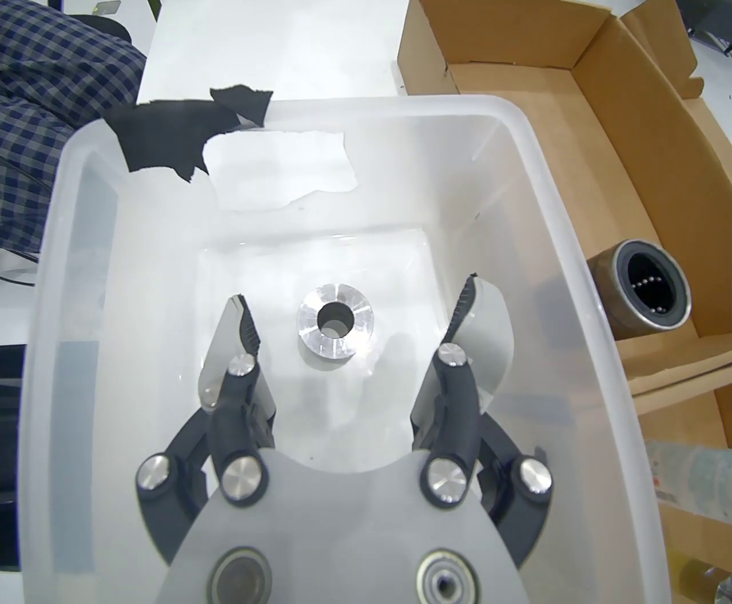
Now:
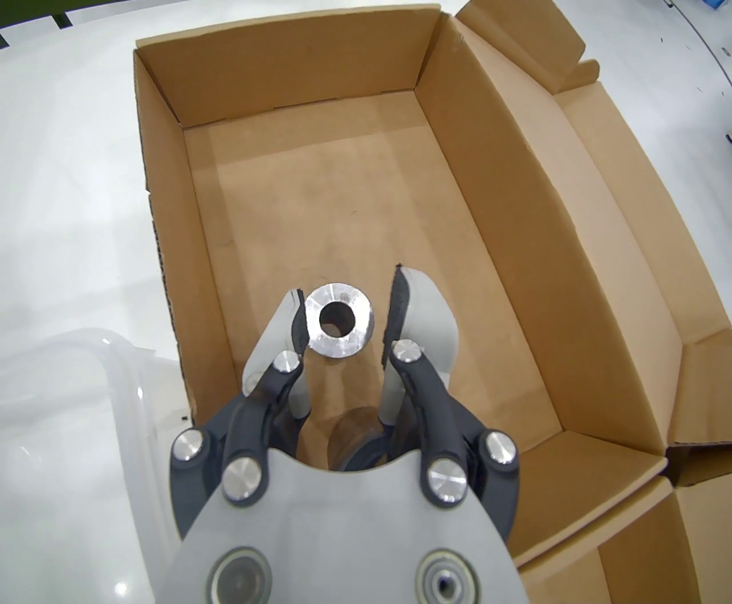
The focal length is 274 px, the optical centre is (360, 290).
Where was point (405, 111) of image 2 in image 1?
[565, 84]
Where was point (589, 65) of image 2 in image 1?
[697, 81]
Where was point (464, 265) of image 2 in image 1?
[619, 197]
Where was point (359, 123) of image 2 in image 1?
[533, 85]
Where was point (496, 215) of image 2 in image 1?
[649, 160]
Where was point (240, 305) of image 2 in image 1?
hidden
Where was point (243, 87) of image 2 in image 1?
[462, 38]
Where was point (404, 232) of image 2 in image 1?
[573, 164]
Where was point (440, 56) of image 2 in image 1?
[604, 45]
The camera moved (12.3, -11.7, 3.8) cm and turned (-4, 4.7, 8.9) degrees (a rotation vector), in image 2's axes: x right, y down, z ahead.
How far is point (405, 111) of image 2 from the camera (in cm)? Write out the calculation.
In image 1: (565, 84)
Lens distortion: too large to triangulate
Estimated depth ~ 23.4 cm
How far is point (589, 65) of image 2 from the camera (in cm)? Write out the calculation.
In image 1: (697, 81)
Lens distortion: too large to triangulate
Estimated depth ~ 26.7 cm
